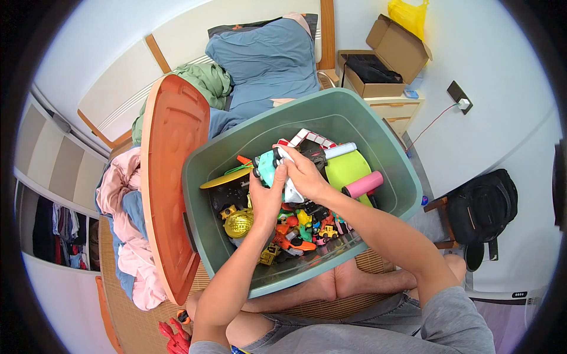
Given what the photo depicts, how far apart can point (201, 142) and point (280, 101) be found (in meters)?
0.33

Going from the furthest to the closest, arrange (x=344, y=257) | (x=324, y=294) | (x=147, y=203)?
1. (x=324, y=294)
2. (x=344, y=257)
3. (x=147, y=203)

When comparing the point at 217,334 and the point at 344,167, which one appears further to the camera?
the point at 344,167

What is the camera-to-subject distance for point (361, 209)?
0.29 metres

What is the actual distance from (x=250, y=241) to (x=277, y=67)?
0.68 metres

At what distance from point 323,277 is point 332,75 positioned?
91.0 cm

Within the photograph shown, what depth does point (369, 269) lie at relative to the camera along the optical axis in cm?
52.6

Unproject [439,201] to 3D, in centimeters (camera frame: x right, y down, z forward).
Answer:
(72.5, 8.3, 66.5)

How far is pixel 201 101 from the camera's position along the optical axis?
45.1 centimetres

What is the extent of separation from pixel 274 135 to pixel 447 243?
89.2 centimetres

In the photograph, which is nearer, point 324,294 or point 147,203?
point 147,203

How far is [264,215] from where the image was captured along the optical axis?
31.7 cm

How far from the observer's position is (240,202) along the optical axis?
492mm

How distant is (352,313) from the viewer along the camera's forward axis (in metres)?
0.44

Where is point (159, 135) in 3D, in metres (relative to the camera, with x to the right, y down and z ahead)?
(-0.230, -0.086, 0.250)

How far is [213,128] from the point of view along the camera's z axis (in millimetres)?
590

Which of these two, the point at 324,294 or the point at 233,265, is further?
the point at 324,294

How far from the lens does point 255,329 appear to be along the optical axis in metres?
0.38

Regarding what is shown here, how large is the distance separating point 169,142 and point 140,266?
62.7cm

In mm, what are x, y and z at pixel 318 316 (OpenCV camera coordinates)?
(91, 432, 476)

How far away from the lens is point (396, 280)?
1.430 feet

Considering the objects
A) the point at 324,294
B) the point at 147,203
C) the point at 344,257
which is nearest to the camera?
the point at 147,203

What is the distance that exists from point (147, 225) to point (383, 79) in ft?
3.19
